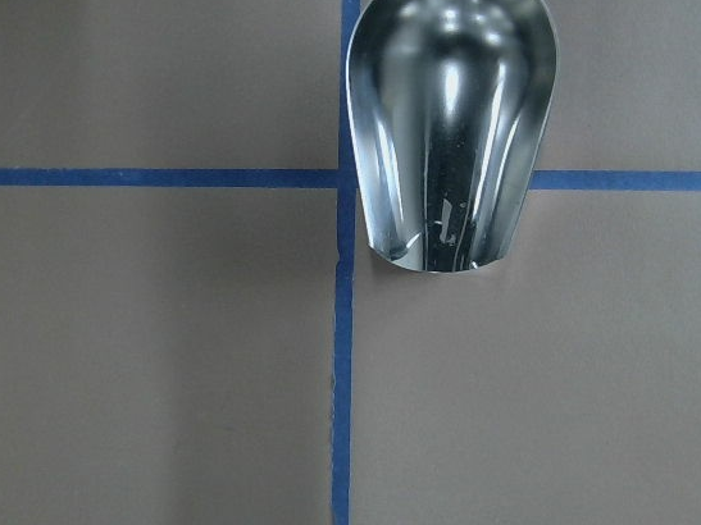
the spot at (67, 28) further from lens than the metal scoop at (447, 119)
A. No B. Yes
B
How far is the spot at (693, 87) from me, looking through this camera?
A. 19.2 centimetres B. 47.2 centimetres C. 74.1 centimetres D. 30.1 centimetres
D
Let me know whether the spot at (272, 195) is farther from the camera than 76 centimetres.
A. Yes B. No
B
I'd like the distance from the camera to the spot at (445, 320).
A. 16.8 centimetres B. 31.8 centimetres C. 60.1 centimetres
B
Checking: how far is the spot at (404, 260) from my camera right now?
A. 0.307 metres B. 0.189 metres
A
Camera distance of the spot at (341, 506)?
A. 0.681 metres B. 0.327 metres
B
